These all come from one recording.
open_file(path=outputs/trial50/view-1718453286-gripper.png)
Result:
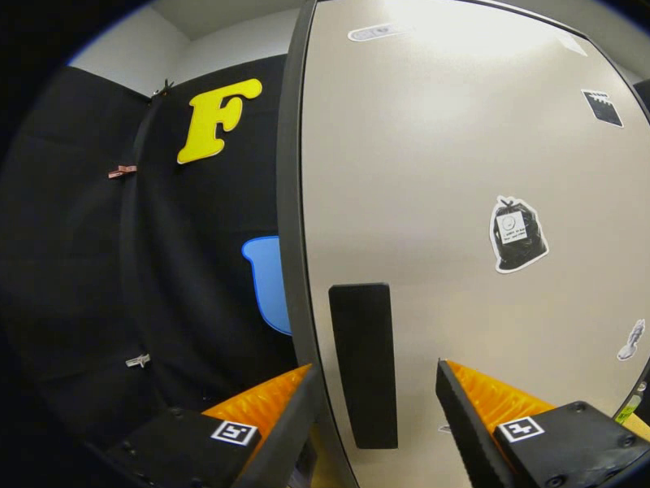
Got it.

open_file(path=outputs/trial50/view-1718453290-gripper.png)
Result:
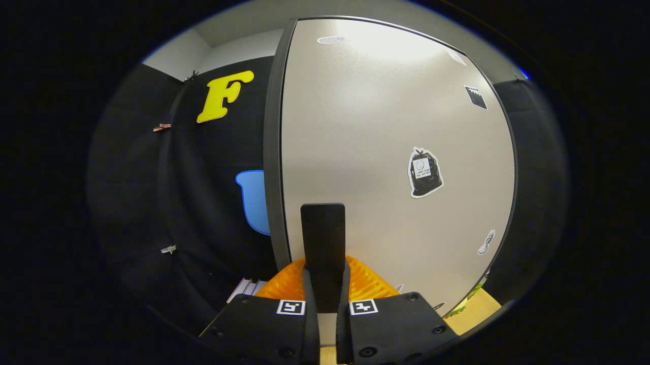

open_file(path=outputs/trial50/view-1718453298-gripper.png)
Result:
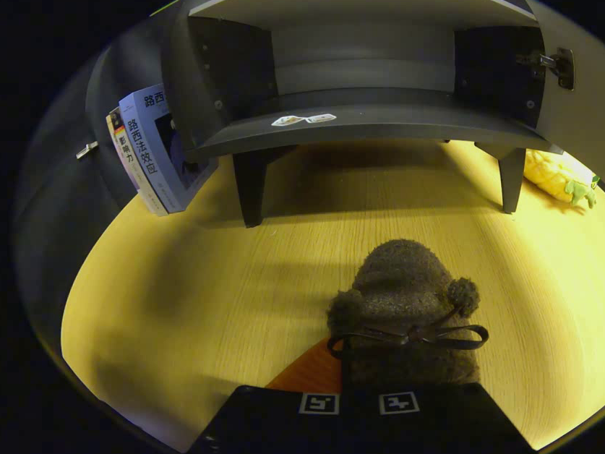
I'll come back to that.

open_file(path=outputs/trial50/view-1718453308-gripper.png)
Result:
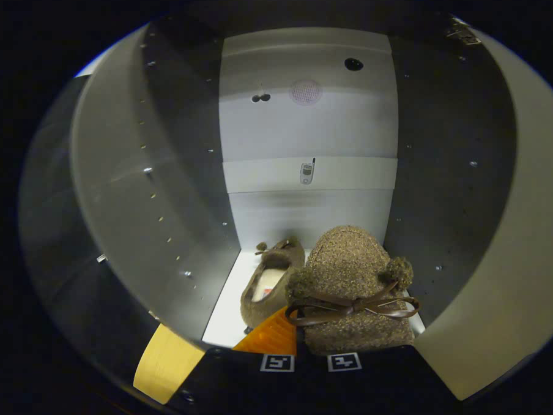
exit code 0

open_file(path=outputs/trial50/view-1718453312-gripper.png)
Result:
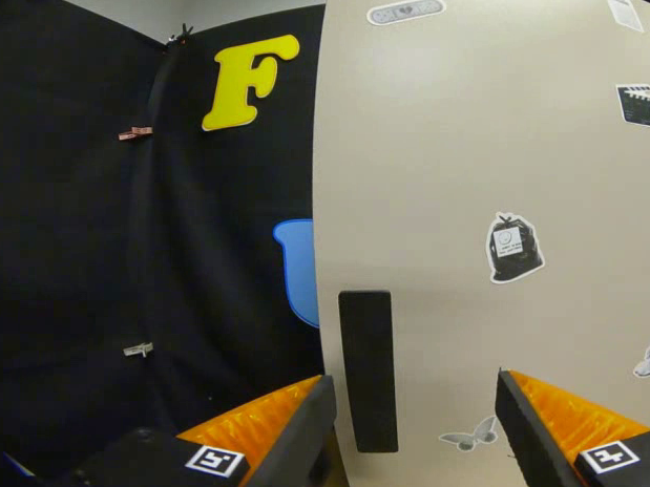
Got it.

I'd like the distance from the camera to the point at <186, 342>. 102.6 cm.
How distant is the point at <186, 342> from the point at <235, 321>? 23.0 cm.
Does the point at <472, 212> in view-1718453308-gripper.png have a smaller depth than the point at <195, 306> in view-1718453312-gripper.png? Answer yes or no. Yes.
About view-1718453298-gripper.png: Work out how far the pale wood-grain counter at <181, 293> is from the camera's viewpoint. 23.5 cm.
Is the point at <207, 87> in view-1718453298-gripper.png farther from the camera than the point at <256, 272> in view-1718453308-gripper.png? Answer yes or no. No.
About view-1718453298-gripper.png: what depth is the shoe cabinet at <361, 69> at 36.0 cm.
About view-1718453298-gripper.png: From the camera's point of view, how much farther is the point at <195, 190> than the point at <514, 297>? 27.2 cm.
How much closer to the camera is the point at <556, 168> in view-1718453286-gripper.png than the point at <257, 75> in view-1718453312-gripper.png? 78.8 cm.
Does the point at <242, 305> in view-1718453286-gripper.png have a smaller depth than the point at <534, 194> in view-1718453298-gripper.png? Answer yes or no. No.
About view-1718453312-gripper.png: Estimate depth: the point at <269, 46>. 90.2 cm.
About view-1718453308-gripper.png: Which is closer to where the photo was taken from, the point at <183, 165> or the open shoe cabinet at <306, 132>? The point at <183, 165>.
